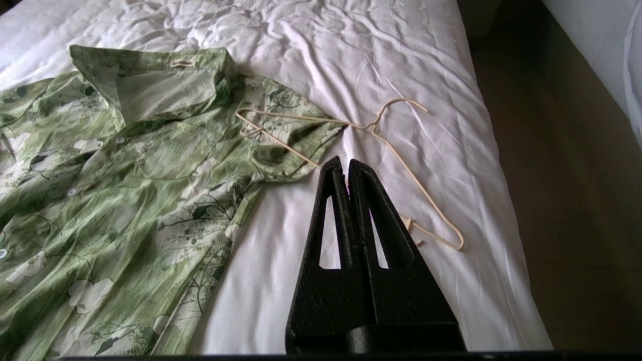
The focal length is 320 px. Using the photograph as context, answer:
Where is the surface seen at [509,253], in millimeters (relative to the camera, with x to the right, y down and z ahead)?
(237, 92, 405)

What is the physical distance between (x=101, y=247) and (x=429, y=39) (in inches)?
28.08

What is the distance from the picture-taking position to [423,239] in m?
0.41

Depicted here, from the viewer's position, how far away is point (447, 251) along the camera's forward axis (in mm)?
399

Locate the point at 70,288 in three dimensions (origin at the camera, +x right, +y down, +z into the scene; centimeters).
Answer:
(-29.1, 12.2, 36.6)

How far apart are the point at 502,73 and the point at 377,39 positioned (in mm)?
1226

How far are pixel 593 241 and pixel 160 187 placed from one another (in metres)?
1.32

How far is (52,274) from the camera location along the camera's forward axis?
0.38m

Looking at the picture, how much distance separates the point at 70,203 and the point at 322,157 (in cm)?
36.3

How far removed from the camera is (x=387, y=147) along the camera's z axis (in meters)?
0.51

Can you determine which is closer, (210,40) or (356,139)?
(356,139)

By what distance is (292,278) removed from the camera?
37.8 centimetres

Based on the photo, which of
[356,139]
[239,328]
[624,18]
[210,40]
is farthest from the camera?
[624,18]

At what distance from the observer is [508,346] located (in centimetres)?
32.4

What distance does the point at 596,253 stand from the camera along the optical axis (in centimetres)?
105.5

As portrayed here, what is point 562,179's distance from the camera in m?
1.23

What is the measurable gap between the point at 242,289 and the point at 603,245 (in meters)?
1.25

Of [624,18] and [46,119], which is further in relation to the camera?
[624,18]

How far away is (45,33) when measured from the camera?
0.75 m

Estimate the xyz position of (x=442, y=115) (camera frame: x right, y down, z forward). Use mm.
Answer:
(207, -116, 555)

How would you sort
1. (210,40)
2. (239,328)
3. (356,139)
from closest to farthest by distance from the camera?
1. (239,328)
2. (356,139)
3. (210,40)

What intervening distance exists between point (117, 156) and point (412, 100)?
0.50 metres

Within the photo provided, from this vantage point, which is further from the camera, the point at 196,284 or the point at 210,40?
the point at 210,40
